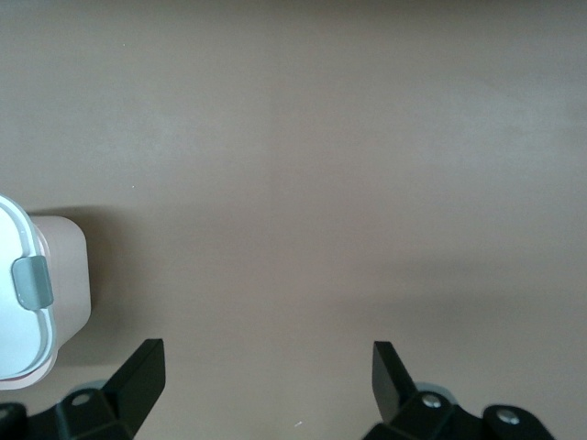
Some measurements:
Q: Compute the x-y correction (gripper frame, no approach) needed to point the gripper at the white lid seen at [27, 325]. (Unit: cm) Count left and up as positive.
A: (31.3, -9.7)
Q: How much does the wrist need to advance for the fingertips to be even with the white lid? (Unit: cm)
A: 25.7
